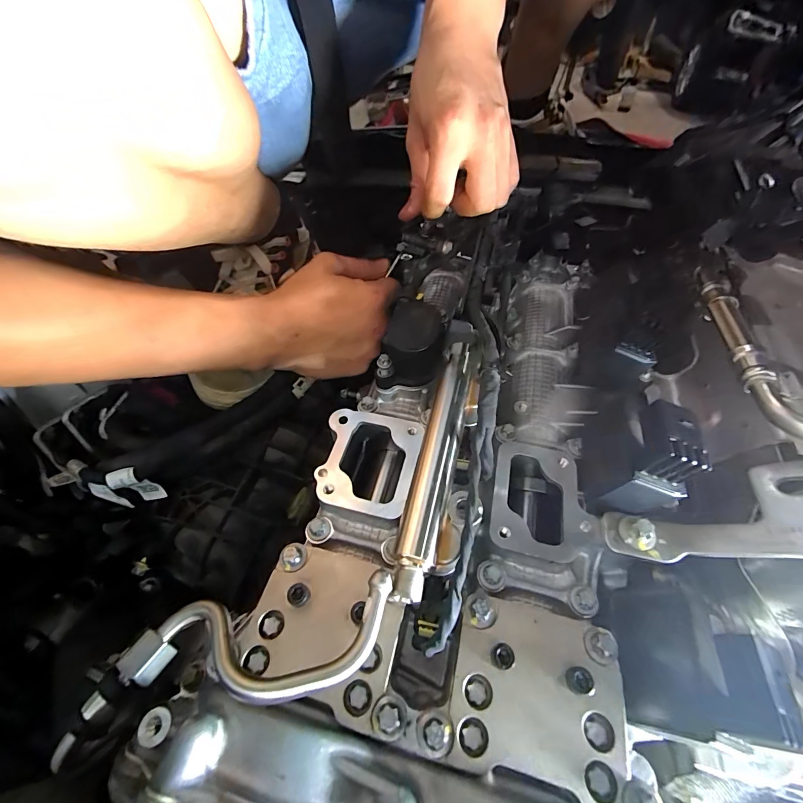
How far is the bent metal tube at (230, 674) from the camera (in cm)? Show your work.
Edges: (51, 770), (391, 573)
True size ≈ 16.1 cm
Size in pixels = √((391 − 51)² + (770 − 573)²) = 393 px
Focal length ≈ 370 px
Depth = focal length × true size / size in pixels = 370 × 16.1 / 393 = 15.2 cm
